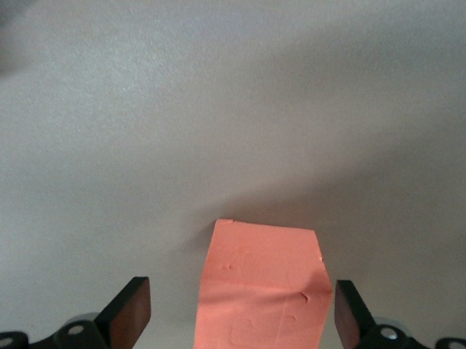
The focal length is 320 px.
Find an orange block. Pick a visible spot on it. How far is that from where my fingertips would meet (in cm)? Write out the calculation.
Where the fingertips would meet: pixel (243, 295), depth: about 16.4 cm
Orange block: pixel (266, 291), depth: about 14.1 cm
Forward = object depth - fingertip depth = 14.1 - 16.4 = -2.3 cm
Right of the fingertips: about 1.2 cm
Down from the fingertips: about -1.1 cm
Total distance = sqrt(forward^2 + right^2 + down^2) = sqrt((-2.3)^2 + 1.2^2 + (-1.1)^2) = 2.8 cm
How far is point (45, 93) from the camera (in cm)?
17.4
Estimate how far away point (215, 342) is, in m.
0.150
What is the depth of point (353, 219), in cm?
19.6
